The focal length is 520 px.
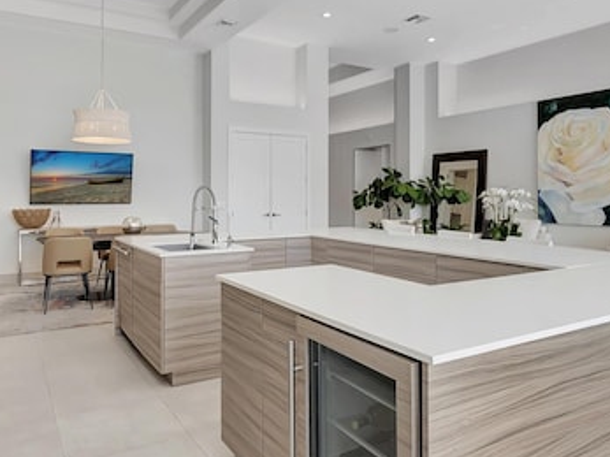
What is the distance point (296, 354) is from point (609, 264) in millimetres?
1785

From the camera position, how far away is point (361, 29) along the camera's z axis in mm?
6913

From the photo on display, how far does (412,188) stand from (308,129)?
322 cm

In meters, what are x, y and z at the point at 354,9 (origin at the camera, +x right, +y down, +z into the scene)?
(0.60, -2.67, 6.21)

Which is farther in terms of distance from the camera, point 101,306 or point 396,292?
point 101,306

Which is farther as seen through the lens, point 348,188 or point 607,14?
point 348,188

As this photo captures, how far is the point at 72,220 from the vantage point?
7.03 meters

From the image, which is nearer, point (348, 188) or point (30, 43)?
point (30, 43)

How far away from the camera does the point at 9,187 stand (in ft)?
21.8

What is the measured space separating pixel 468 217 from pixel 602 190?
207cm

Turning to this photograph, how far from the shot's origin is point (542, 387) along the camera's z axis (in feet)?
4.73

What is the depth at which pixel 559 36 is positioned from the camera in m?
7.29

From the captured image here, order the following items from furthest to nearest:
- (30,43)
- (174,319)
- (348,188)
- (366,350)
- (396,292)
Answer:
(348,188), (30,43), (174,319), (396,292), (366,350)

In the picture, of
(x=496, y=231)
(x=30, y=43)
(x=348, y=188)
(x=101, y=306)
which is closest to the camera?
(x=496, y=231)

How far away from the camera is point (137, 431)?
2.74 meters

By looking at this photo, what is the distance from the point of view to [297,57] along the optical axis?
7692mm

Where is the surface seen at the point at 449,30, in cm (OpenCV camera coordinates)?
(199, -273, 703)

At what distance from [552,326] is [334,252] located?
110 inches

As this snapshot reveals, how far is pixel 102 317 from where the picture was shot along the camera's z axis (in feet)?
16.7

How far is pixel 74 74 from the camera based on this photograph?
22.6 feet

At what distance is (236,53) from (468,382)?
684 cm

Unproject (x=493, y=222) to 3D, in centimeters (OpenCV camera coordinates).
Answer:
(148, -5, 409)

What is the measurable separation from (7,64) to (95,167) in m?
1.64
